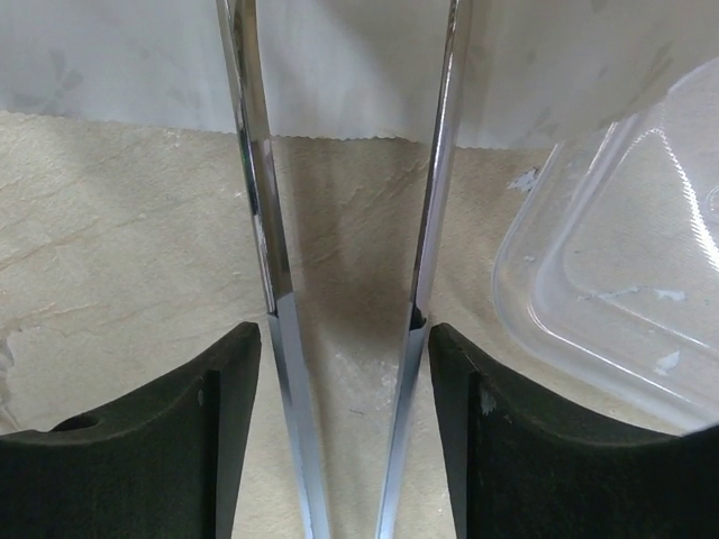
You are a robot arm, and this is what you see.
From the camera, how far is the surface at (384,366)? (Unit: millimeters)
Around 161 mm.
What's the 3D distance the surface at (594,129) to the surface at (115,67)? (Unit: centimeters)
Close to 13.9 cm.
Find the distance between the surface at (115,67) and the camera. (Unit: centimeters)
Maybe 14.4 cm.
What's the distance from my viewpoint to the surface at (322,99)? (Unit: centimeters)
The surface at (322,99) sits about 13.9 cm away.
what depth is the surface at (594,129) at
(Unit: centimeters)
I'd say 13.1 cm.
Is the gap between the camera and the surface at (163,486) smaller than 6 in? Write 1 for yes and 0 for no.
1
